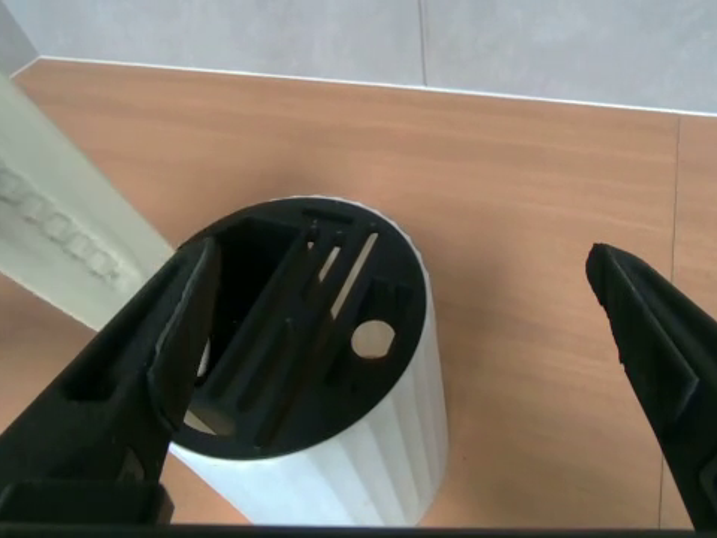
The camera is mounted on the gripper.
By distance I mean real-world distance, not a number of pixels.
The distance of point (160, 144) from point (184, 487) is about 55.1cm.
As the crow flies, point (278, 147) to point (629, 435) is 54.9cm.
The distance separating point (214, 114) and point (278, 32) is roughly 16.1cm.
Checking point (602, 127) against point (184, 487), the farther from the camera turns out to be point (602, 127).
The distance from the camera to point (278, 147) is 69.5cm.
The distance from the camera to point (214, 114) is 76.6cm.
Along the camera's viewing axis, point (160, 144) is 76.1cm out.
